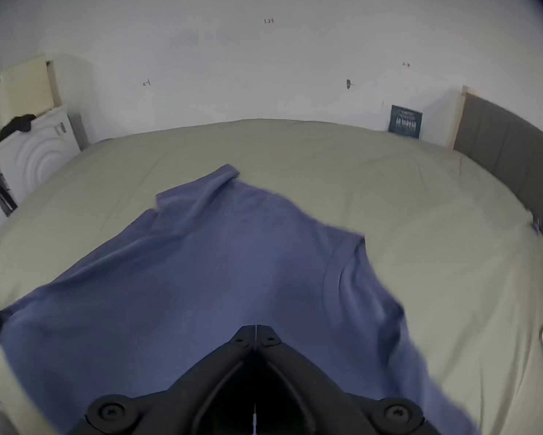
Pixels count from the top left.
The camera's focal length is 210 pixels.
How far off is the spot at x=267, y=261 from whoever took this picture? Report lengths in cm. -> 25.2 centimetres.
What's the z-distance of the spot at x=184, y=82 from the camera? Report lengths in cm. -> 83.0 centimetres.
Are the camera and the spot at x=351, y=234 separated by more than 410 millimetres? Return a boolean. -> False
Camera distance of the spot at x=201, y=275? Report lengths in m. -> 0.236 metres.
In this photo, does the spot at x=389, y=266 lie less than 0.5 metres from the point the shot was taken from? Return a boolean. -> True
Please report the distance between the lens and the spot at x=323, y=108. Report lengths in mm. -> 867 millimetres.
